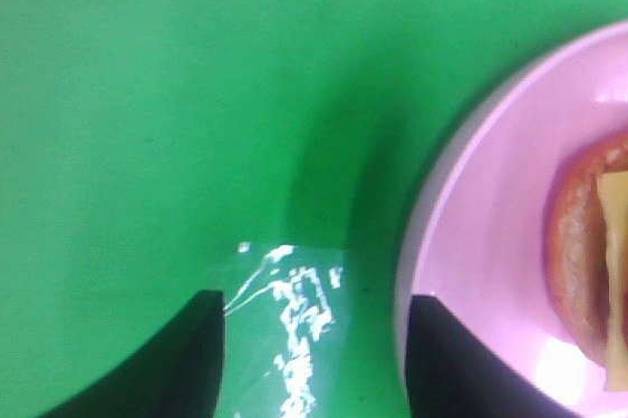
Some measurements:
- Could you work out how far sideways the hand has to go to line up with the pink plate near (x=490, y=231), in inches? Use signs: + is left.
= -2
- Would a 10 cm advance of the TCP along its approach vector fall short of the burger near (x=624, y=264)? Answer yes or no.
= no
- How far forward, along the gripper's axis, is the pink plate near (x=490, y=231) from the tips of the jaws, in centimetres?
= 8
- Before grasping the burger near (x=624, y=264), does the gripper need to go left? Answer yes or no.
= no
